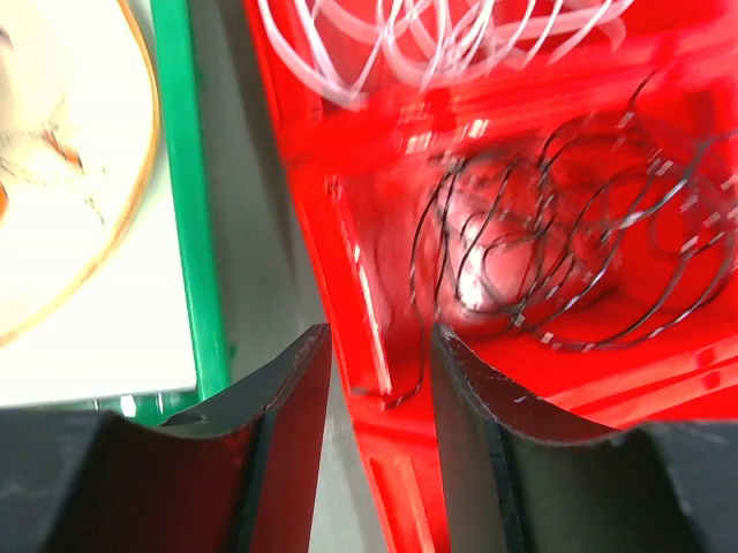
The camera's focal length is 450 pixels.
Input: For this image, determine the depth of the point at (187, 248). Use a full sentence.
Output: Along the camera's viewing axis, the point at (187, 248) is 16.2 centimeters out.
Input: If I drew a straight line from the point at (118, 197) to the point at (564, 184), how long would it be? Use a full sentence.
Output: The estimated distance from the point at (564, 184) to the point at (118, 197) is 21.7 centimeters.
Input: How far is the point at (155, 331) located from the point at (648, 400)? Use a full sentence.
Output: Between the point at (155, 331) and the point at (648, 400), the distance is 21.0 centimeters.
